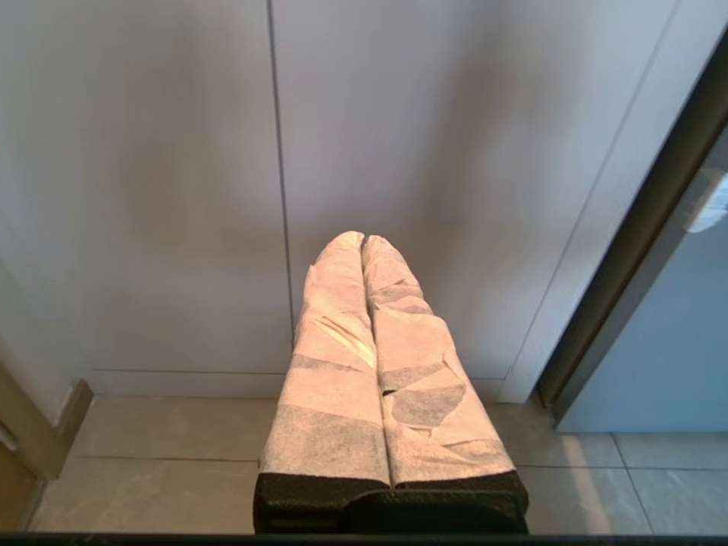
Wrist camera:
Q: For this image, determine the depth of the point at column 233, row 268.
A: around 850 mm
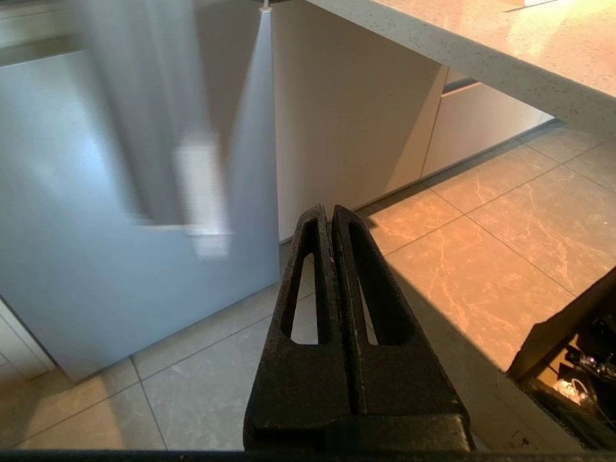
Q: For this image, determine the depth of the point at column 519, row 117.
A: around 1655 mm
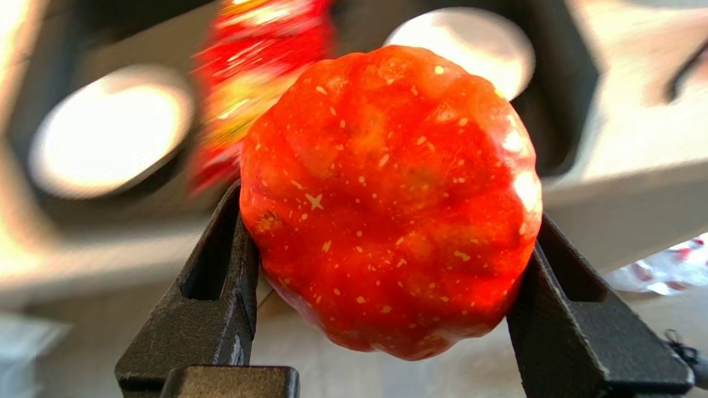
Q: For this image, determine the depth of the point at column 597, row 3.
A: around 338 mm
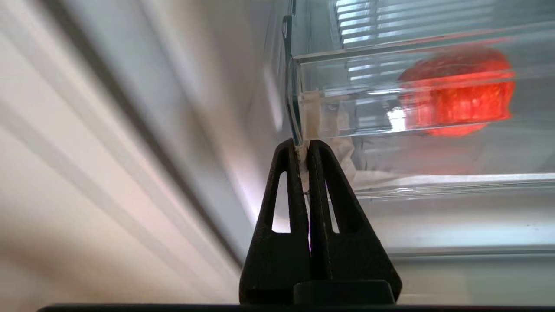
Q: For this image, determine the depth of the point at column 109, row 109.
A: around 173 mm
